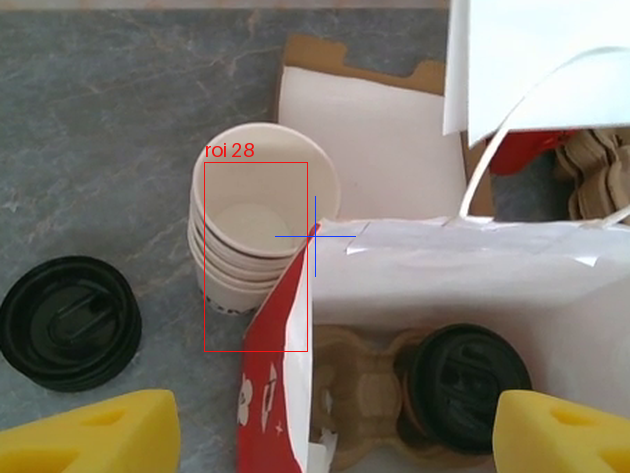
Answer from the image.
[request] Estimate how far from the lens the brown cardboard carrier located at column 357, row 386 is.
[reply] 42.7 centimeters
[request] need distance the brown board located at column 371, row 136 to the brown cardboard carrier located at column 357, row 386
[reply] 25.4 centimeters
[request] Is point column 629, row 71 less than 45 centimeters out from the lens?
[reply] yes
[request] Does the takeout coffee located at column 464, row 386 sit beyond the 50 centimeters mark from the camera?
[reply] no
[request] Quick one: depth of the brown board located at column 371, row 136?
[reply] 55.5 centimeters
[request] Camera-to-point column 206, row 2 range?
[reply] 59.5 centimeters
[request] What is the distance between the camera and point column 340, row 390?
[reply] 43.6 centimeters
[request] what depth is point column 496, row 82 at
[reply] 20.5 centimeters
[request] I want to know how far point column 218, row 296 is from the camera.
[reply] 40.3 centimeters
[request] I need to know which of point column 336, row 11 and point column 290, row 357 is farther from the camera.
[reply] point column 336, row 11
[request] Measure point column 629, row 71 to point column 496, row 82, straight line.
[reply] 5.5 centimeters
